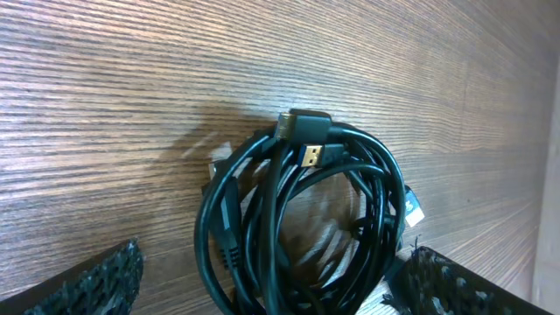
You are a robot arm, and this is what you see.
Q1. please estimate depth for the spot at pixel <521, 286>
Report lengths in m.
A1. Approximately 0.582 m

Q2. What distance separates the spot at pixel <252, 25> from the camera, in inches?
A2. Approximately 5.7 in

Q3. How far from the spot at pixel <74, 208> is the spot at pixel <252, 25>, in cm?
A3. Approximately 11.4 cm

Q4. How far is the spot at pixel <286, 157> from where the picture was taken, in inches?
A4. Approximately 4.7 in

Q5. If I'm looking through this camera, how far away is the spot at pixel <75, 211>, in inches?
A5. Approximately 4.2 in

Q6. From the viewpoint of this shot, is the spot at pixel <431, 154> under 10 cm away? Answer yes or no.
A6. No

